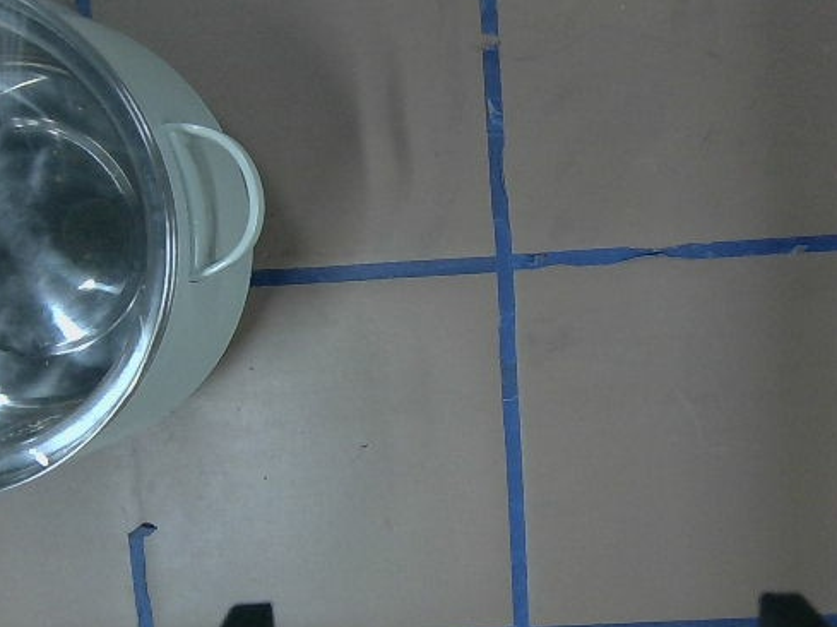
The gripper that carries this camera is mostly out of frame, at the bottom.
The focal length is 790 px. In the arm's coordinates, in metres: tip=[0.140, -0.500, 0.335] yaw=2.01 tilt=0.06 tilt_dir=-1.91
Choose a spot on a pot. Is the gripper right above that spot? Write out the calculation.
Pot: pixel (195, 346)
Spot straight below the gripper: (497, 396)
Gap right in the image ≈ -0.155 m
Gap up in the image ≈ 0.040 m
Image right, in the arm's axes = (cos(yaw), sin(yaw)) = (cos(2.01), sin(2.01)) = (-0.425, 0.905)
Image up, in the arm's axes = (-sin(yaw), cos(yaw)) = (-0.905, -0.425)
Move = gap right * image right + gap up * image up = -0.155 * (-0.425, 0.905) + 0.040 * (-0.905, -0.425) = (0.030, -0.157) m
Target = tip + move = (0.140, -0.500) + (0.030, -0.157) = (0.170, -0.657) m
Length of the move = sqrt(0.030^2 + (-0.157)^2) = 0.160 m
Lined up (within 0.02 m)? 0.160 >= 0.02, so no
